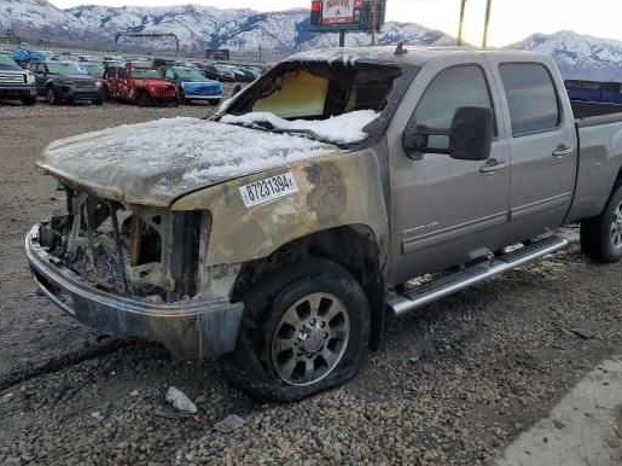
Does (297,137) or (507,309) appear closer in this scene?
(297,137)

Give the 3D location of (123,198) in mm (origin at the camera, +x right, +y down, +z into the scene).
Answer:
(-828, -154, 2732)

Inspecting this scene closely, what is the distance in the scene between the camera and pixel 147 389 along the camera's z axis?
11.1 feet

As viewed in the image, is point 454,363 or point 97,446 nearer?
point 97,446

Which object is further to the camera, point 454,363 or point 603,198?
point 603,198

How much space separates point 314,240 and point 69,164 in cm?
135

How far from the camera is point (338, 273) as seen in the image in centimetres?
319

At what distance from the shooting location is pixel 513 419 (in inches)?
125

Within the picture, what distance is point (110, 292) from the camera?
293 cm

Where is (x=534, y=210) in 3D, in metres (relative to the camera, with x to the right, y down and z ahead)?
(1.65, -0.16, 4.42)

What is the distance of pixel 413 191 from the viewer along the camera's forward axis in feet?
11.4

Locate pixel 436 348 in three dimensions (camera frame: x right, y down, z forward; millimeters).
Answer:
(822, 754, 3965)

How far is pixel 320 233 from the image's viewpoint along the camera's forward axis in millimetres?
3231

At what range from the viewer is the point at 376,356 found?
3819 millimetres

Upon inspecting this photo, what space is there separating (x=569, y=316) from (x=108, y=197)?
3430mm

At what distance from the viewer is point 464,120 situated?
9.95ft

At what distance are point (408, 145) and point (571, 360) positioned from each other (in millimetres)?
1780

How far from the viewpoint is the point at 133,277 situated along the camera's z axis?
2921 mm

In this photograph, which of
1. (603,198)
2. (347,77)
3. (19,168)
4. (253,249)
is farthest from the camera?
(19,168)

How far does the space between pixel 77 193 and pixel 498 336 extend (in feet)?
9.29

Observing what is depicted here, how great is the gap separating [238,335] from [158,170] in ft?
2.80

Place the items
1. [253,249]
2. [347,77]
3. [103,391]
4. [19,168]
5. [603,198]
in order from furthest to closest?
1. [19,168]
2. [603,198]
3. [347,77]
4. [103,391]
5. [253,249]

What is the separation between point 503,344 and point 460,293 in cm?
92
